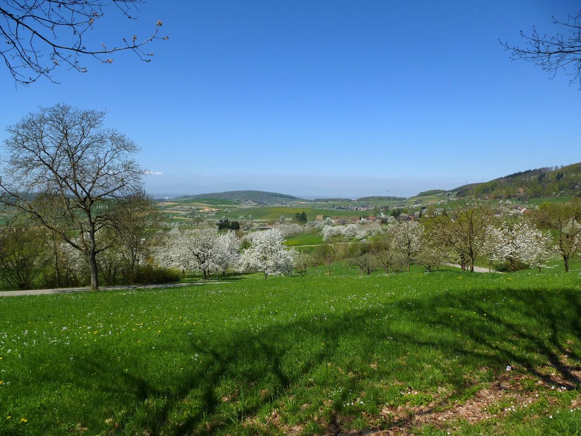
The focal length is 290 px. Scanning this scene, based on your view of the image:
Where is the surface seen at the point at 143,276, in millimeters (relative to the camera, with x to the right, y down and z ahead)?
(-16160, 6445, 32281)

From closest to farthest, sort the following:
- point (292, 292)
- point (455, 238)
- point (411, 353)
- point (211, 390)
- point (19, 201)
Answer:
point (211, 390) → point (411, 353) → point (292, 292) → point (19, 201) → point (455, 238)

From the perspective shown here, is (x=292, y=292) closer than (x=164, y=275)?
Yes

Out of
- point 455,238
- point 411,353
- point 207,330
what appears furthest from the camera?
point 455,238

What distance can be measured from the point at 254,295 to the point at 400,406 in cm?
1039

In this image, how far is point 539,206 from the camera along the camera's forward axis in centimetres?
4622

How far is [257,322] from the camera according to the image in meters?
8.48

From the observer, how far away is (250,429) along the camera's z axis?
172 inches

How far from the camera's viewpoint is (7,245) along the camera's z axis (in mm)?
28828

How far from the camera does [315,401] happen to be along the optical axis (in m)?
4.93

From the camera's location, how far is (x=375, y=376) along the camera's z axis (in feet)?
18.1

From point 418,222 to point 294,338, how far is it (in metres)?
52.2

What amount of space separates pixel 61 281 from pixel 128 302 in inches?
906

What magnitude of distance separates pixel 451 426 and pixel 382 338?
8.87 ft

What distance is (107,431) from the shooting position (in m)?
4.23

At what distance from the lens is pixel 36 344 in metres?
7.05

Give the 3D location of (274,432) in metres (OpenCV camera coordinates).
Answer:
(-0.24, 3.13, 4.29)

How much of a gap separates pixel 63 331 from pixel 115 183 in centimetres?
1528

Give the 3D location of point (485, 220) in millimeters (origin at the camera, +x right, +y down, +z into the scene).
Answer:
(17258, 225, 25969)

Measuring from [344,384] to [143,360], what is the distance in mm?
4046

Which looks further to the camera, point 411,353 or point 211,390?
point 411,353

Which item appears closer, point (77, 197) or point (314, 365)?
point (314, 365)

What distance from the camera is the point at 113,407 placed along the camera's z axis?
15.3ft
